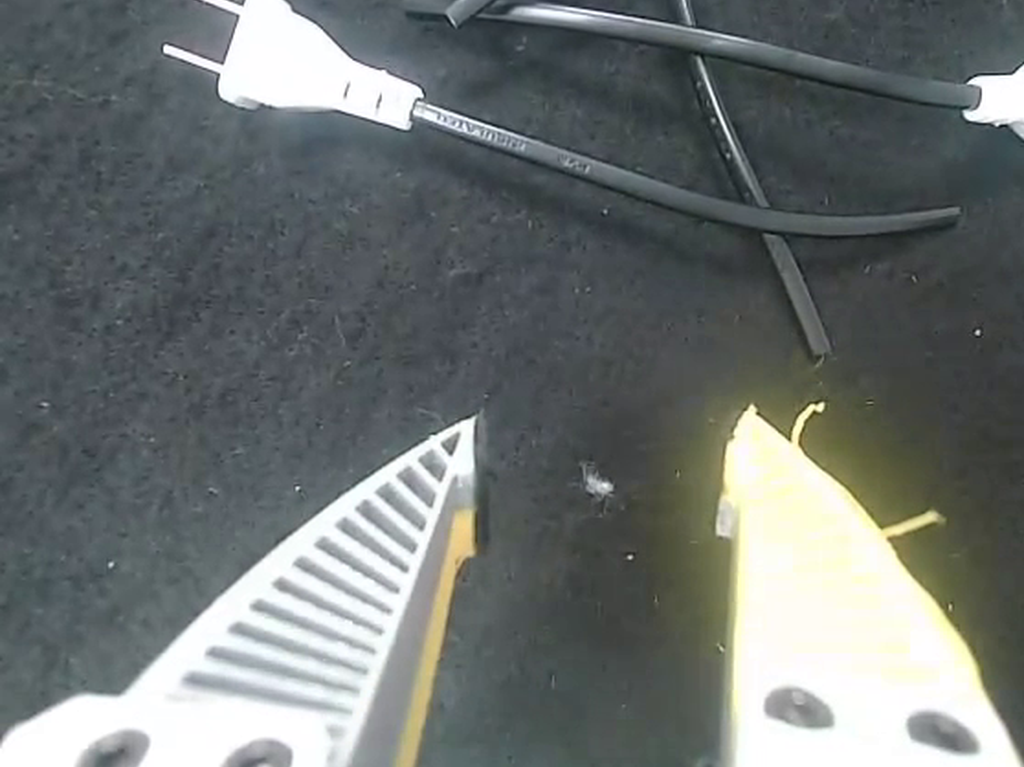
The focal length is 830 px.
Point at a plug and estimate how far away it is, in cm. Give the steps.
Pixel: (294, 66)
Edges: (266, 105), (318, 25)
Size in the image = √((318 - 266)² + (105 - 25)²) = 95 px
Real size ≈ 2.0 cm
Distance = focal length · real size / size in the image = 830 · 2.0 / 95 = 17.5 cm
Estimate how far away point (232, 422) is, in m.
0.169
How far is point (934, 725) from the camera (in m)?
0.074
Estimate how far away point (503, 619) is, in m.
0.168
